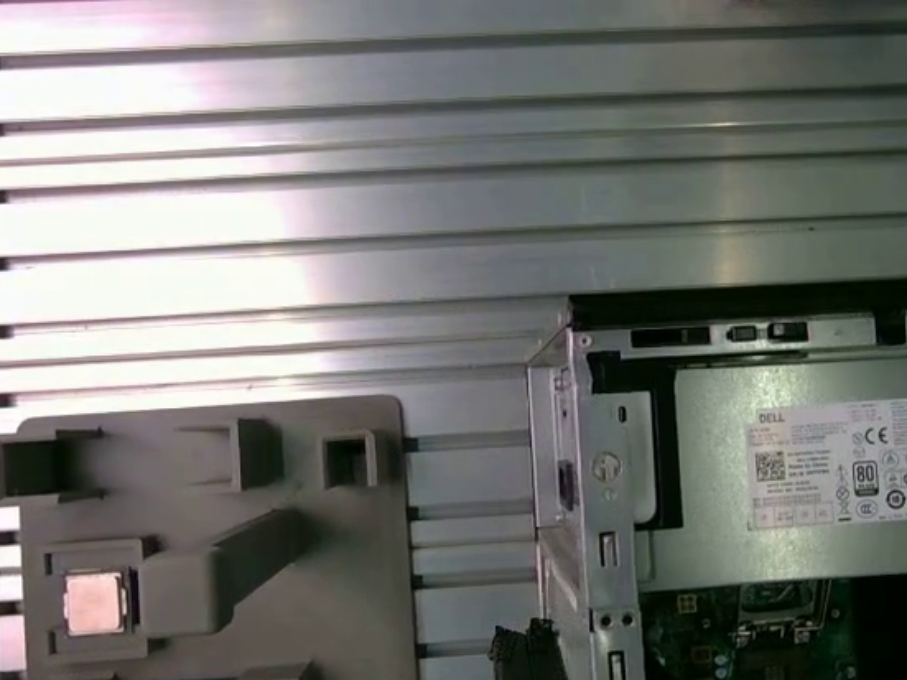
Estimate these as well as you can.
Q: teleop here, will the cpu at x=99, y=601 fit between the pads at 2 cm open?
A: no
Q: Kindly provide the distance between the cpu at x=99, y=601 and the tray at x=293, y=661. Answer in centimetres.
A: They're about 11.0 cm apart.
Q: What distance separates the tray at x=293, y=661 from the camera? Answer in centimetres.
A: Close to 36.7 cm.
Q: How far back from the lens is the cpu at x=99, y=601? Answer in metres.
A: 0.352 m, roughly.
